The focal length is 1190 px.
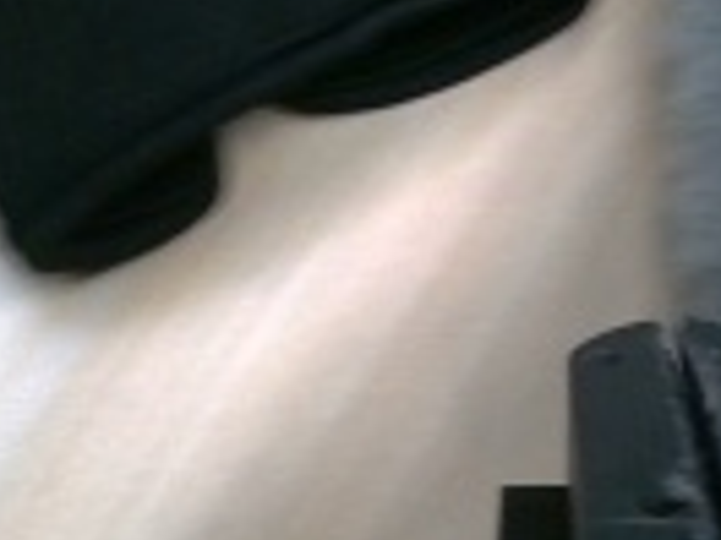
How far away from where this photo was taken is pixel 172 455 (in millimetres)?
143

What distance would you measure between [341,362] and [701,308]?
4.6cm

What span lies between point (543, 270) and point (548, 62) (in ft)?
0.10

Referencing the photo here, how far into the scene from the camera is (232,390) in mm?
146

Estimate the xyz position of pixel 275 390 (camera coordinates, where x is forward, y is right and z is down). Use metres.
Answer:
(0.147, -0.010, 0.015)

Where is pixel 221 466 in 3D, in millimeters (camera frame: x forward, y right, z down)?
(143, -16, 23)

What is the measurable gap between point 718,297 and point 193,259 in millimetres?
66

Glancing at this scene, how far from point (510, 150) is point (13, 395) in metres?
0.07

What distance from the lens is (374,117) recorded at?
0.529ft

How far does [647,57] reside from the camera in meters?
0.17

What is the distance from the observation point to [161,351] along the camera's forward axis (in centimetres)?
14.7

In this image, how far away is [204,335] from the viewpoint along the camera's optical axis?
0.15 metres

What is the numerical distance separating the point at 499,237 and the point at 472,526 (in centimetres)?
3.9

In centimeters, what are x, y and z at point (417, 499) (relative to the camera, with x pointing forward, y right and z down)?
(14.3, 0.7, 2.8)

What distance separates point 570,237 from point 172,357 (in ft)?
0.18

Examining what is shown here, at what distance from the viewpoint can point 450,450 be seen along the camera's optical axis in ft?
0.48

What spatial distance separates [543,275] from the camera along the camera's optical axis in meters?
0.15

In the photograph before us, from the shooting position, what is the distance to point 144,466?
0.14 meters
